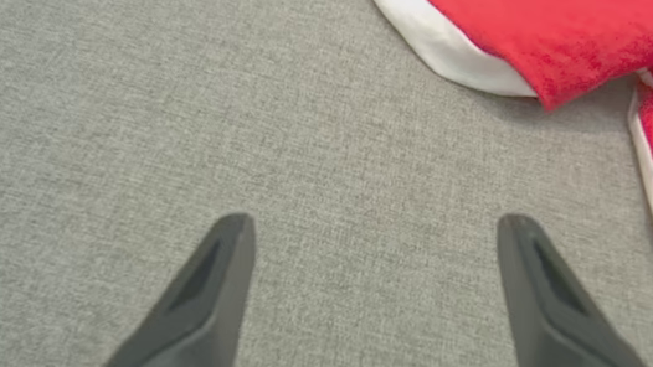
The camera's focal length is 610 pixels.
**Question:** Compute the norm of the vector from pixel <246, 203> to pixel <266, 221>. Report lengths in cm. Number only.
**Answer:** 0.8

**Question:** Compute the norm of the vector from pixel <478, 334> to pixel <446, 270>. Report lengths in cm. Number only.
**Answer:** 2.0

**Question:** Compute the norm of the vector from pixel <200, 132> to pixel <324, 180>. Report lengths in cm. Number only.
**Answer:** 4.2

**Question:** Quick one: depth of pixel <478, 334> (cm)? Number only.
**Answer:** 16.3

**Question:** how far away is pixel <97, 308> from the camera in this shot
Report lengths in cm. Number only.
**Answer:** 15.3

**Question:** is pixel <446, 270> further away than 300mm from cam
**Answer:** no

